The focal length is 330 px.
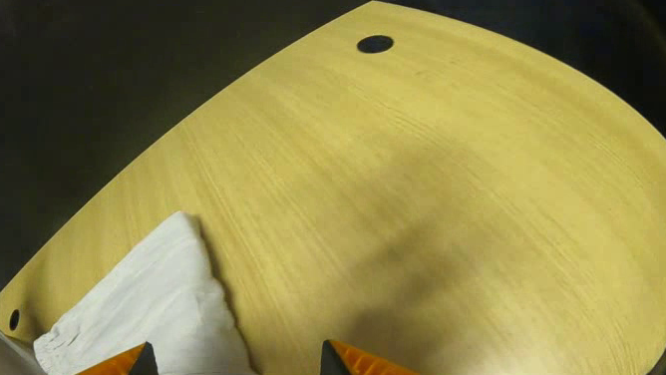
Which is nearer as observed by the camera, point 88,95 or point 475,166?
point 475,166

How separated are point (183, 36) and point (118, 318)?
43.5 centimetres

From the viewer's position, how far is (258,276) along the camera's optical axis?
0.895 feet

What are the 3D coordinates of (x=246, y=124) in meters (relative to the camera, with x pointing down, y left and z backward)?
(-0.099, 0.113, -0.415)

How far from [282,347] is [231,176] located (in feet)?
0.754

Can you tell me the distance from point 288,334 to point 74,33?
0.471m

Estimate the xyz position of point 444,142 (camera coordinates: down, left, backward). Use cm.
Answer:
(-4.9, -11.0, -29.4)

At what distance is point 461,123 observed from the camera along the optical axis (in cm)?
30.1

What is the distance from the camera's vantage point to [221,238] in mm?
312

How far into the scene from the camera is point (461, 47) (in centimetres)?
36.9

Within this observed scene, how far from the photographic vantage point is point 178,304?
8.83 inches

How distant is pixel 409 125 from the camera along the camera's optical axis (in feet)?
1.053

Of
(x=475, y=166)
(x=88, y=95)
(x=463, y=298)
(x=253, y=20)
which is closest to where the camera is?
(x=463, y=298)

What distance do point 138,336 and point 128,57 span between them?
1.342ft

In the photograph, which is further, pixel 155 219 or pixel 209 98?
pixel 209 98

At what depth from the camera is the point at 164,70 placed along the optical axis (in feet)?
1.321

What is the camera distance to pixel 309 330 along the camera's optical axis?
22.9 cm

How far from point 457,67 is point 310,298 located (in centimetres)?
33.5

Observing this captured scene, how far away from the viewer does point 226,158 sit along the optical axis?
0.386 metres

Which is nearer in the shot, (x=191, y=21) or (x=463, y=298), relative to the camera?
(x=463, y=298)

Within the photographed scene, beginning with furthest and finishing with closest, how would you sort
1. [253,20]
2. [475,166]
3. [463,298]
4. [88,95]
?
[253,20], [88,95], [475,166], [463,298]

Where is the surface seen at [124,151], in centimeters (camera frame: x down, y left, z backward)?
(-7.7, 33.9, -44.5)

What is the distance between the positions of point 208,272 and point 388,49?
1.294ft
